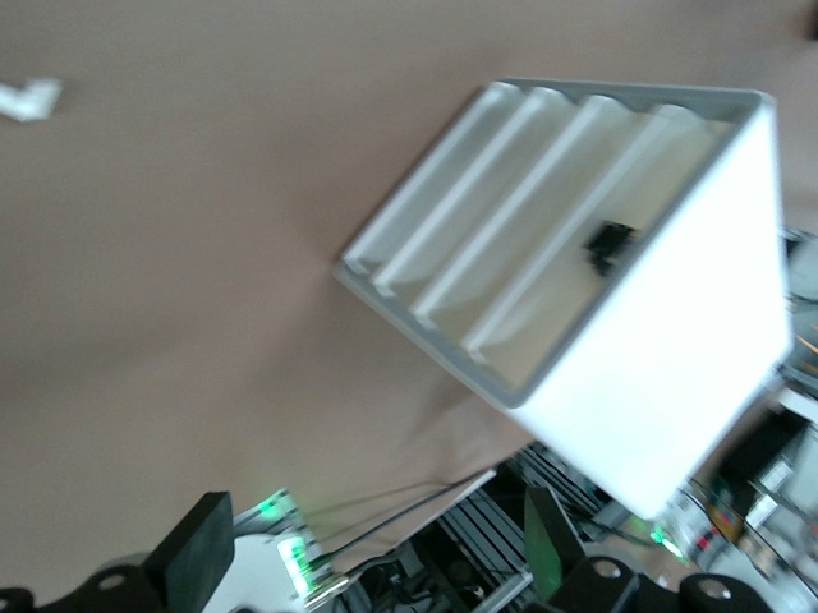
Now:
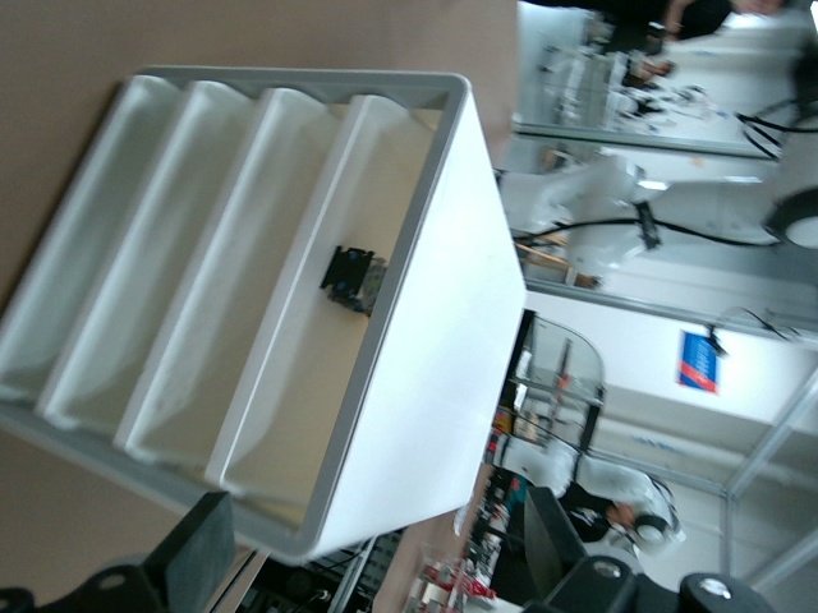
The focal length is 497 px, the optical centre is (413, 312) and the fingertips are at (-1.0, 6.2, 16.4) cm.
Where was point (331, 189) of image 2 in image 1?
[612, 174]
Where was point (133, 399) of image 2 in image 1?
[427, 285]
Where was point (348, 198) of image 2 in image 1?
[626, 184]
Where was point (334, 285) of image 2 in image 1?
[592, 249]
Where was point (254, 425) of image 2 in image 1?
[504, 324]
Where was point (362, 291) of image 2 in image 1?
[613, 256]
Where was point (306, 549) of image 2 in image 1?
[515, 404]
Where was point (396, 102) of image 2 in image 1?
[694, 112]
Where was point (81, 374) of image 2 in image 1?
[403, 269]
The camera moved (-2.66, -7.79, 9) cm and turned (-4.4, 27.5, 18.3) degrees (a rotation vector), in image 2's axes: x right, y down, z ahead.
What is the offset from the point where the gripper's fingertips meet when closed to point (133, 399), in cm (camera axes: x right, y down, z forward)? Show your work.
In image 1: (427, 285)
Lens distortion: small
Without the rotation = (427, 285) rotated by (4.4, -27.5, -18.3) degrees = (158, 279)
Shift in y = 279 − 399 = -120 px
Pixels from centre = 279 − 312 = -33 px
Depth = (focal length × move down − pixels from centre × move ahead) / shift = (497 × (-7.79) − (-33) × 9) / (-120) = (-3871.63 − (-297)) / (-120) = -3574.63 / (-120) = 29.8 cm
Right of the camera = (x − centre x) × depth / focal length = (133 − 413) × 29.8 / 497 = -16.8 cm
Down from the camera = (y − centre y) × depth / focal length = (399 − 312) × 29.8 / 497 = 5.2 cm
From the fingertips = (right, down, depth) − fingertips = (-16.8, 5.2, 29.8) − (-1.0, 6.2, 16.4) = (-15.8, -1.0, 13.4) cm
Is that point where the fingertips would close? no
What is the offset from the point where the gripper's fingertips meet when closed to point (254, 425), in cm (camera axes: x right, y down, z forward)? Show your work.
In image 1: (504, 324)
Lens distortion: small
Without the rotation = (504, 324) rotated by (4.4, -27.5, -18.3) degrees = (257, 295)
Shift in y = 295 − 425 = -130 px
Pixels from centre = 295 − 312 = -17 px
Depth = (focal length × move down − pixels from centre × move ahead) / shift = (497 × (-7.79) − (-17) × 9) / (-130) = (-3871.63 − (-153)) / (-130) = -3718.63 / (-130) = 28.6 cm
Right of the camera = (x − centre x) × depth / focal length = (254 − 413) × 28.6 / 497 = -9.1 cm
Down from the camera = (y − centre y) × depth / focal length = (425 − 312) × 28.6 / 497 = 6.5 cm
From the fingertips = (right, down, depth) − fingertips = (-9.1, 6.5, 28.6) − (-1.0, 6.2, 16.4) = (-8.1, 0.3, 12.2) cm
Is that point where the fingertips would close? no
